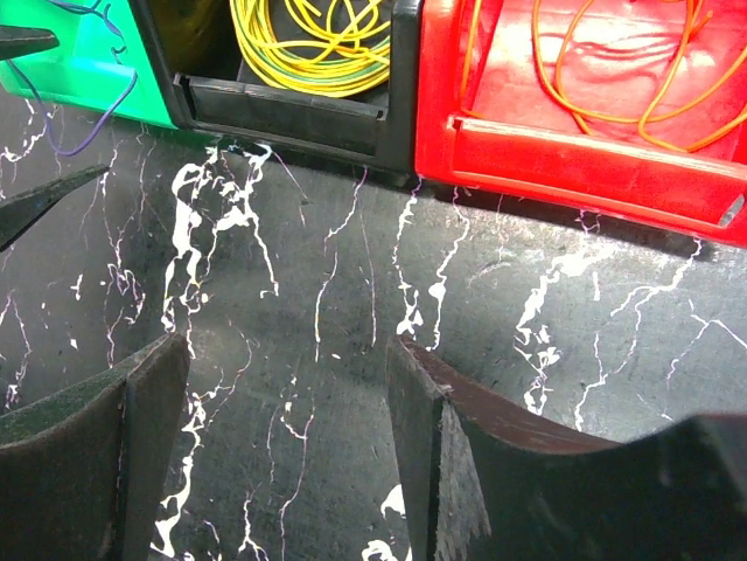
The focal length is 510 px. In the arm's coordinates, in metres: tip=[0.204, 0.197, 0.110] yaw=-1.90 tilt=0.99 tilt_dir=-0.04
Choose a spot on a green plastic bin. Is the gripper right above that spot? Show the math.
Green plastic bin: at (77, 76)
Spot straight below the gripper: (374, 333)
Error right in the picture ≈ -0.139 m
Error up in the picture ≈ 0.130 m
Picture right, in the arm's axes = (cos(yaw), sin(yaw)) = (cos(-1.90), sin(-1.90)) = (-0.323, -0.946)
Picture up, in the arm's axes = (-sin(yaw), cos(yaw)) = (0.946, -0.323)
Move = error right × picture right + error up × picture up = -0.139 × (-0.323, -0.946) + 0.130 × (0.946, -0.323) = (0.168, 0.090) m
Goal = tip + move = (0.204, 0.197) + (0.168, 0.090) = (0.372, 0.287) m
Distance to move = √(0.168² + 0.090²) = 0.191 m
Lined up (within 0.02 m)? 0.191 ≥ 0.02, so no
